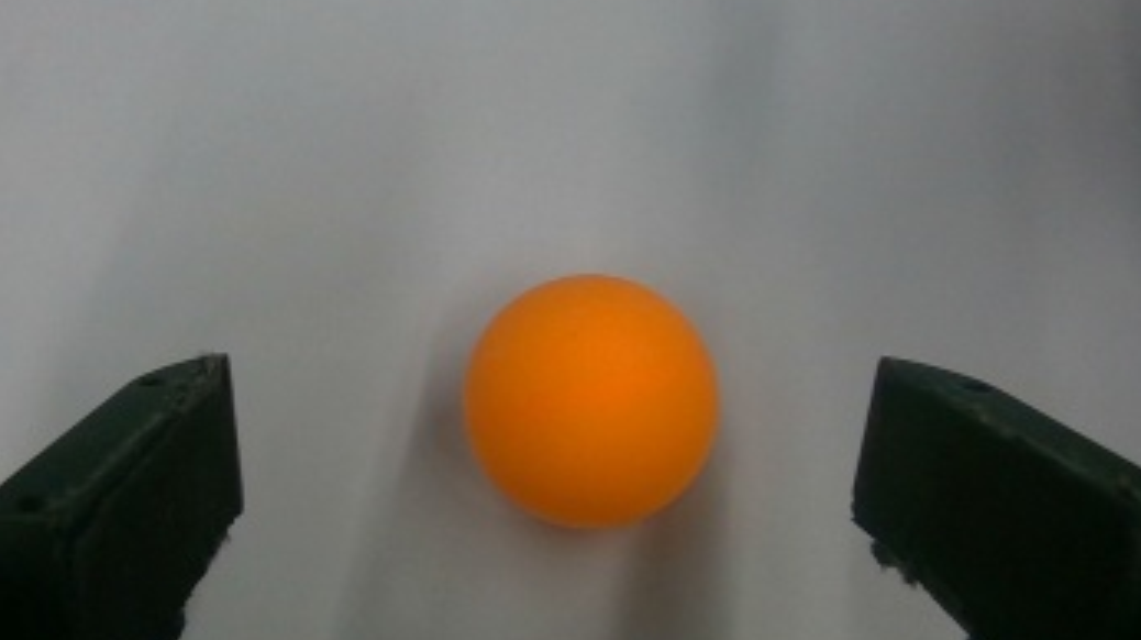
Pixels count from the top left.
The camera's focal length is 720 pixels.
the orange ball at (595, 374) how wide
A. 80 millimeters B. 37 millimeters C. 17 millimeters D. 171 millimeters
B

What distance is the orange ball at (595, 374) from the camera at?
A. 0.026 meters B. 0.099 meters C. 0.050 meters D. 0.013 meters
B

